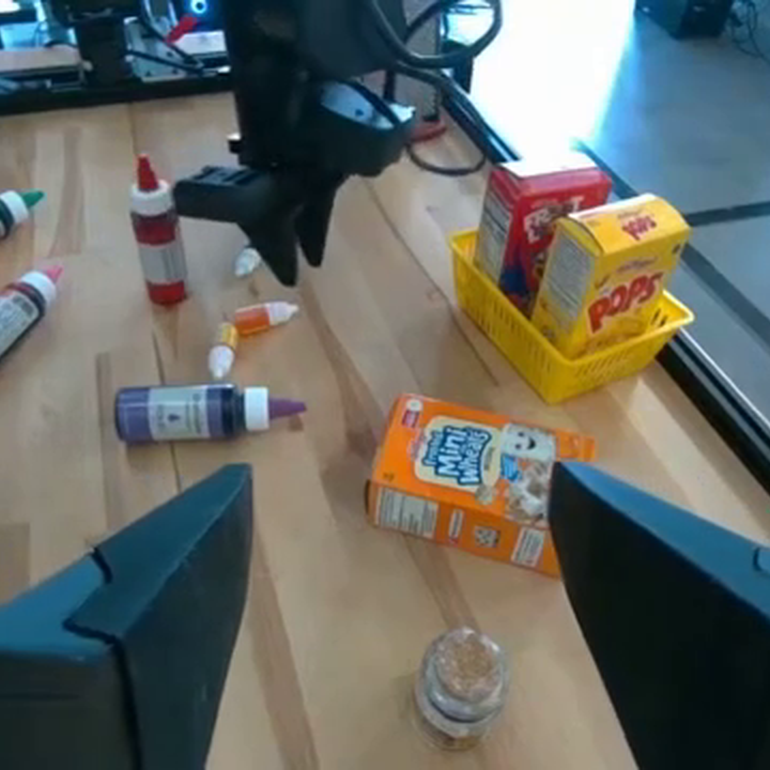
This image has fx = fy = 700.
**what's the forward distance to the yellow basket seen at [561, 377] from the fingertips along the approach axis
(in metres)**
approximately 0.337 metres

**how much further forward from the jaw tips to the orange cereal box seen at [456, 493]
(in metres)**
approximately 0.242 metres

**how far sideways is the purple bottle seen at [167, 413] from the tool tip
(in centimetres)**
left by 12.5 centimetres

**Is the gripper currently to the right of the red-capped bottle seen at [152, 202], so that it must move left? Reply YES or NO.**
YES

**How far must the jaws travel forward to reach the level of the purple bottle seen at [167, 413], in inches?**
approximately 11.9 inches

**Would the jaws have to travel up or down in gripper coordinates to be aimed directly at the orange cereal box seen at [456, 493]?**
down

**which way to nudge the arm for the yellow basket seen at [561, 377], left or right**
right

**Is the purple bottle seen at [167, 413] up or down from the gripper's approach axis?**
down

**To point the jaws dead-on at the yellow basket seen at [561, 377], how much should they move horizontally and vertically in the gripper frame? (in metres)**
right by 0.129 metres and down by 0.106 metres

